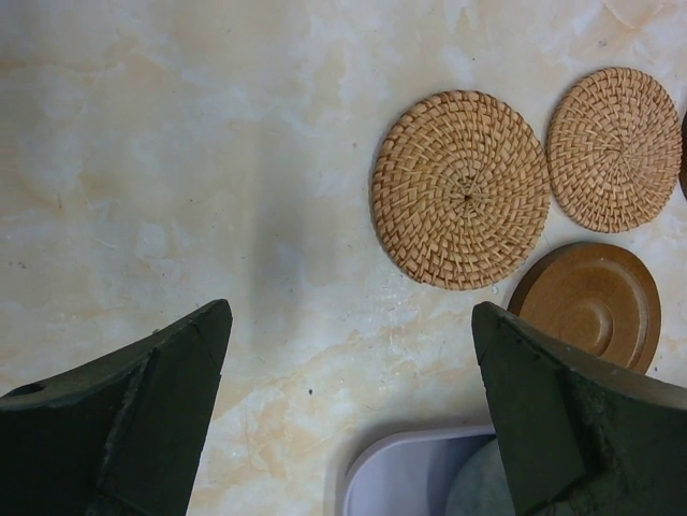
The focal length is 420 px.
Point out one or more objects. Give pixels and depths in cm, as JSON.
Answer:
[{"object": "wooden coaster", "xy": [588, 306], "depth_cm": 25.4}, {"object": "woven coaster", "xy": [462, 188], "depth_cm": 22.6}]

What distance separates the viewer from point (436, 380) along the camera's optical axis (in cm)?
24.0

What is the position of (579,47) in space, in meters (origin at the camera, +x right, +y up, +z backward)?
(0.133, 0.122, -0.239)

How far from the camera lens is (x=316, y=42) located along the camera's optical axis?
20.2cm

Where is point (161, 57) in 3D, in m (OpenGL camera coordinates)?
(-0.084, 0.090, -0.185)

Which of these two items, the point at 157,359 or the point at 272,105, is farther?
the point at 272,105

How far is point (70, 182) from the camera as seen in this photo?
0.182m

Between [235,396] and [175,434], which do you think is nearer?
[175,434]

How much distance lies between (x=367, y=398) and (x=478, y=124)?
0.524 ft

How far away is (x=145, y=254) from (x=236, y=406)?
0.288 ft

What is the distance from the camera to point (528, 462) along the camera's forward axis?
0.335 ft

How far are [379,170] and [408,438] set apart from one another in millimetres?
143

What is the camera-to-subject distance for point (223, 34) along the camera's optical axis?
191mm

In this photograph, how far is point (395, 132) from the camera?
0.698ft

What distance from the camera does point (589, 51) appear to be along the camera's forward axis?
241 mm

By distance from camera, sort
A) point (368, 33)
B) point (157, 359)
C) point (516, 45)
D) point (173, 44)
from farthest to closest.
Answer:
point (516, 45)
point (368, 33)
point (173, 44)
point (157, 359)

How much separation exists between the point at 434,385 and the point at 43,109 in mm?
233

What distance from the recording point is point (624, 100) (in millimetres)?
246
